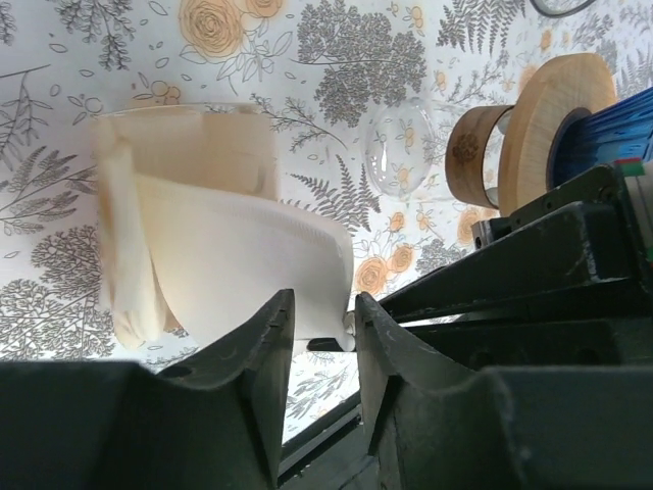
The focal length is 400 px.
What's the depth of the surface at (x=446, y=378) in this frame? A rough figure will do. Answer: roughly 7 centimeters
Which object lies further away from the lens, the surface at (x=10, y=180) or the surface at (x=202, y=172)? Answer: the surface at (x=202, y=172)
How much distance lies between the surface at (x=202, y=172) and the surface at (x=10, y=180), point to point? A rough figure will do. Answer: roughly 10 centimeters
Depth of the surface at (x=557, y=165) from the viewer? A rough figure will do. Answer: roughly 23 centimeters
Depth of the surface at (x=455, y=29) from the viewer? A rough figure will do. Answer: roughly 36 centimeters
